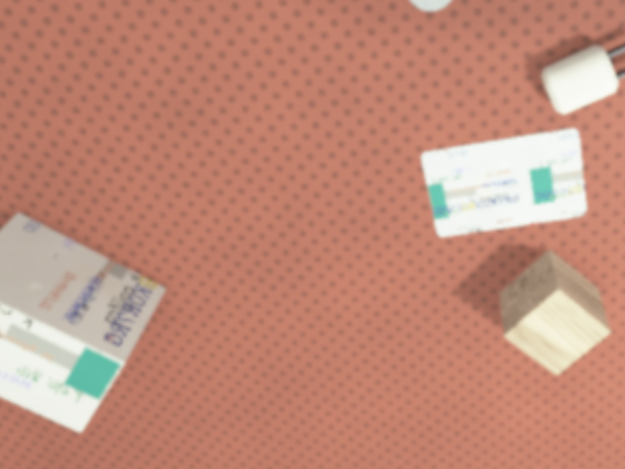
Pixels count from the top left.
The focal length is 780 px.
| nearer to lens (point 613,20 / the box @ 41,322) | point 613,20 |
| proximity winner the plug @ 585,77 vs point 317,324 | the plug @ 585,77 |
| d(the plug @ 585,77, the block @ 554,313) | 12.9 centimetres |
| viewer distance to the block @ 554,313 | 41.4 centimetres |
| point 560,467 depth beyond the card @ 505,182 | 10.3 centimetres |
| point 36,89 camera depth | 44.1 centimetres |
